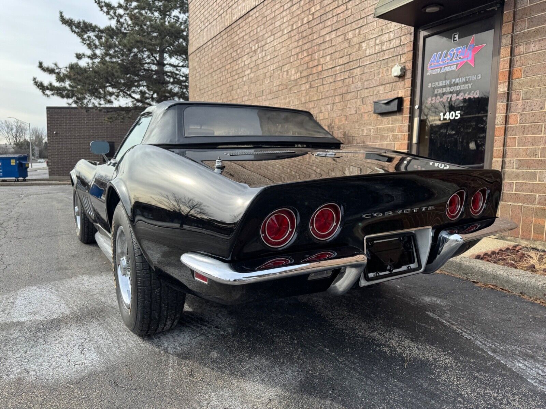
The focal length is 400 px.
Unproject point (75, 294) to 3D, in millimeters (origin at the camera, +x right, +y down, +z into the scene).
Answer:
(-1546, 704, 3152)

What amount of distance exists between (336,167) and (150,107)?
176cm

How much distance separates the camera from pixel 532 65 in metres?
4.34

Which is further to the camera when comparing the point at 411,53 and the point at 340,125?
the point at 340,125

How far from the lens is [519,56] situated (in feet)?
14.6

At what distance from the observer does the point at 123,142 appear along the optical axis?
3.56 meters

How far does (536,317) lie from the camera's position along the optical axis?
9.04ft

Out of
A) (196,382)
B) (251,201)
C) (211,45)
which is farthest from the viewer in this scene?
(211,45)

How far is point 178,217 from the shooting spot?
1.92 m

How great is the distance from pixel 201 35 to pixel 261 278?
39.2 ft

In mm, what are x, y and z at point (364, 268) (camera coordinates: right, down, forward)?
(453, 313, 1980)

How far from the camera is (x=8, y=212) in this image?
788cm

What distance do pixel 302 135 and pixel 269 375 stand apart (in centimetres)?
183

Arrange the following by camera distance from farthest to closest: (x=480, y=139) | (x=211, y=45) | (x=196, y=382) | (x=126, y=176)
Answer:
(x=211, y=45) → (x=480, y=139) → (x=126, y=176) → (x=196, y=382)

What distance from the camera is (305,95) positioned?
25.6 feet

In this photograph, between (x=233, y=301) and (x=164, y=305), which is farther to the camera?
(x=164, y=305)

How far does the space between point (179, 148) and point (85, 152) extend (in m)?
23.4

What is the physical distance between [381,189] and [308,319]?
3.60 feet

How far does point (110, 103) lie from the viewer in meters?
18.5

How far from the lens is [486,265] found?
3.61 m

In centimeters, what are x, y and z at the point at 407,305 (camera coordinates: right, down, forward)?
(98, 74, 293)

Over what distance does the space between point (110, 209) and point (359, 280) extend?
5.95ft

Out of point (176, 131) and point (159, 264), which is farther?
point (176, 131)
